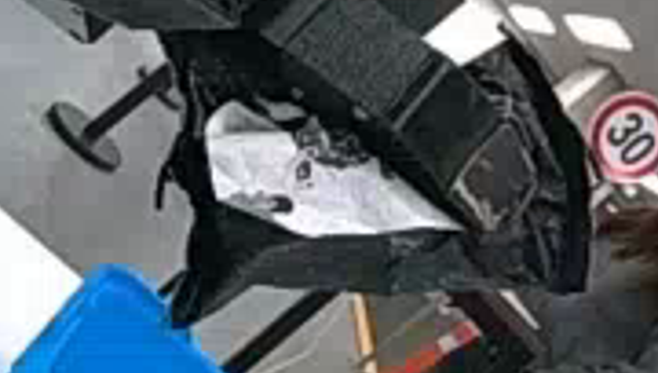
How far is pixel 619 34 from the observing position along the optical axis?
536.5 centimetres

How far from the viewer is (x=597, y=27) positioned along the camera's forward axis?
5747mm

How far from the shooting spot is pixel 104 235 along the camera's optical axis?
2.99 m

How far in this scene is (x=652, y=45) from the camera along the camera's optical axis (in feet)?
16.27

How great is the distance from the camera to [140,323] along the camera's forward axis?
1.817 ft

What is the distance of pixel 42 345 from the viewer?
0.44 meters

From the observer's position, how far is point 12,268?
631mm

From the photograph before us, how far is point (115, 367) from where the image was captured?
552mm

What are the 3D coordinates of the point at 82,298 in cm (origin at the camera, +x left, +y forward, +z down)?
(13.9, 50.4, 6.6)

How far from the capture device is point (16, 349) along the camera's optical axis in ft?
1.86
